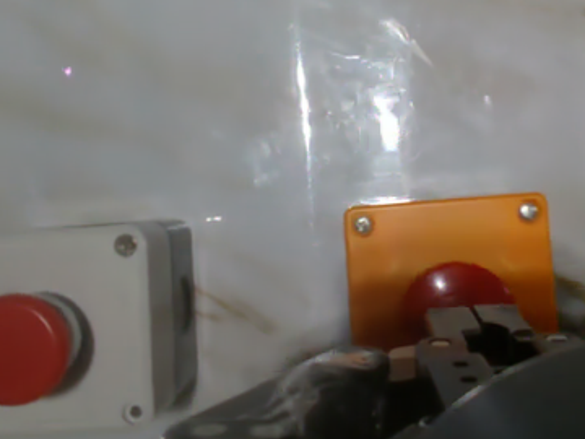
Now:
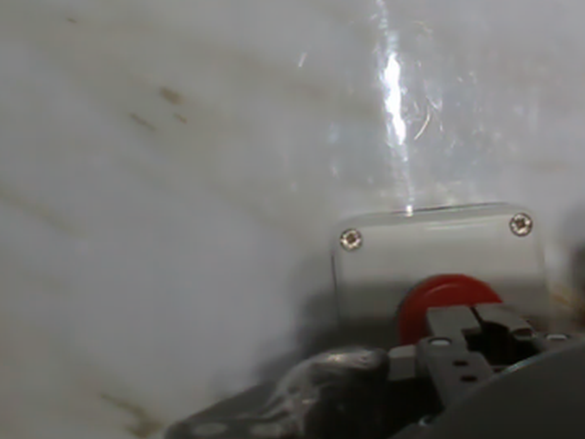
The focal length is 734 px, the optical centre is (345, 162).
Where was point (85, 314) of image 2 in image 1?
out of view
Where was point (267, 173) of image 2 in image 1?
out of view
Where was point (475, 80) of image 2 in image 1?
[172, 95]
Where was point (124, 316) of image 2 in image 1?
out of view
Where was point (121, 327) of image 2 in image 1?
out of view
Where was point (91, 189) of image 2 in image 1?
out of view
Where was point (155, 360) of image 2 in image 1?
out of view
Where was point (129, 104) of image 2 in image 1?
out of view
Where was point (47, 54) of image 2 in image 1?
out of view
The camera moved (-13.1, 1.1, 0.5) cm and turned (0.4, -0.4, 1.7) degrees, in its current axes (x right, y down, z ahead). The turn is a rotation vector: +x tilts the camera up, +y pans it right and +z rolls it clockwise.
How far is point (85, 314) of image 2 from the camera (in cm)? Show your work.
In image 1: out of view, so can't triangulate
Estimated depth ≈ 32.0 cm
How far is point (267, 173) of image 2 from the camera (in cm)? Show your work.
In image 1: out of view, so can't triangulate
Estimated depth ≈ 32.1 cm
